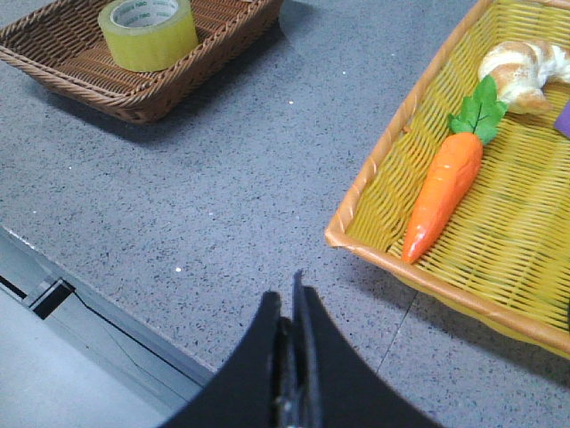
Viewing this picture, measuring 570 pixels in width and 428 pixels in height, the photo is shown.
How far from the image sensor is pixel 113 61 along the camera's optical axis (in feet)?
1.849

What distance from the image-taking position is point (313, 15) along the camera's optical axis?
0.632 meters

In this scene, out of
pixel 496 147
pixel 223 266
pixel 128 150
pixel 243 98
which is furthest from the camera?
pixel 243 98

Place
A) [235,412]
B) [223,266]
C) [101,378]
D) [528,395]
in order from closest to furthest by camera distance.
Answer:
[235,412]
[528,395]
[223,266]
[101,378]

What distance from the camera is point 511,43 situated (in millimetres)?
444

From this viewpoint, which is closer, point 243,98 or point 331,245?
point 331,245

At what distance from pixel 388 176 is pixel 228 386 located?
1.003 feet

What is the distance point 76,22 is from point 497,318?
23.14 inches

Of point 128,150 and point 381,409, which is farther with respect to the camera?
point 128,150

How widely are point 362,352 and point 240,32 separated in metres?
0.378

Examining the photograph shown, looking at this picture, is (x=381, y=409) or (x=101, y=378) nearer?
(x=381, y=409)

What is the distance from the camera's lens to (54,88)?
486 mm

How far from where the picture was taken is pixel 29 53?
536 millimetres

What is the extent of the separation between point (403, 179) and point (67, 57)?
46.3cm

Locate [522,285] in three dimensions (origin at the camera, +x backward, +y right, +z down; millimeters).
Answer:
(-333, 181, 62)

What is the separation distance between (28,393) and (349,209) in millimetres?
1046

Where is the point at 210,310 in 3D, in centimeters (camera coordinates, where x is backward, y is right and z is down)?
(-34.3, -5.6, 8.4)

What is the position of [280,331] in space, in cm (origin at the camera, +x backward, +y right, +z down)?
(-9.4, 0.0, 2.7)

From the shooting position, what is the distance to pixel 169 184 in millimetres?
434

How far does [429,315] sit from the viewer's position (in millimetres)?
331

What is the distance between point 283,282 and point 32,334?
1.014 metres

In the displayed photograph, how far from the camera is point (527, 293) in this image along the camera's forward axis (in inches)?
12.98

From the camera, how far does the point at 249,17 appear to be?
0.508 metres
